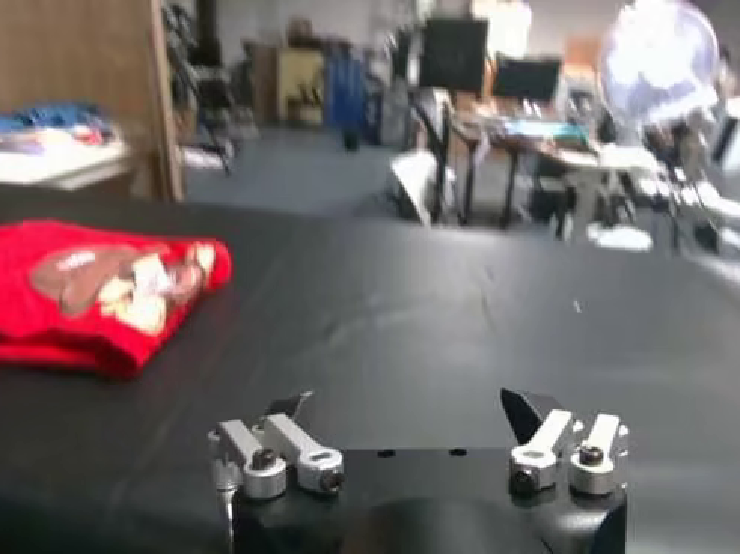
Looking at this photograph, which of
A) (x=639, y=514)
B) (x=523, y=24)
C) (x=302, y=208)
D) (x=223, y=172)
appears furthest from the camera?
(x=523, y=24)

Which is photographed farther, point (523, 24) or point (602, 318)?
point (523, 24)

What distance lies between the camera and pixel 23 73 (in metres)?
1.476

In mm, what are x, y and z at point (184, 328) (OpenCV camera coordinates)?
(-168, 47, 456)

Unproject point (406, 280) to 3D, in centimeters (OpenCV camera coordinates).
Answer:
(4.3, 0.4, 58.6)

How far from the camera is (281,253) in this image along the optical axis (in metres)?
0.638

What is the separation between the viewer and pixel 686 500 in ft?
1.001

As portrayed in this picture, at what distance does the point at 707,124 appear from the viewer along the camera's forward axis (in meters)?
1.786

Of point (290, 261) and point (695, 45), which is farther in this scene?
point (695, 45)

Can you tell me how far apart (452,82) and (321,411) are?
2125 millimetres

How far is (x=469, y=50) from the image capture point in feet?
7.040

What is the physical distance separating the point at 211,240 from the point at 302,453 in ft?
1.815

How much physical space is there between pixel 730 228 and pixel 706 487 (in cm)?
149.8

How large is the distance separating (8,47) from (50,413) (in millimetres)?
1554

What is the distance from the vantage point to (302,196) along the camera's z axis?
3.930m

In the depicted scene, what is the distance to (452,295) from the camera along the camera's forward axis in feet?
1.839

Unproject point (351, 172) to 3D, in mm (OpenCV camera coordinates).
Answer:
(-172, -1016, 4859)

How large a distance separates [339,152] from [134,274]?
5455 millimetres

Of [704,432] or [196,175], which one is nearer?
[704,432]

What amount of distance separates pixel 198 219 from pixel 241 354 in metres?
0.375

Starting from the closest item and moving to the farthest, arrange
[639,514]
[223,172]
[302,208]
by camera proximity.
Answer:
1. [639,514]
2. [302,208]
3. [223,172]

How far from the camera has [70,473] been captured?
0.296 m

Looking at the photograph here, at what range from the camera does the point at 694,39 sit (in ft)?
4.640
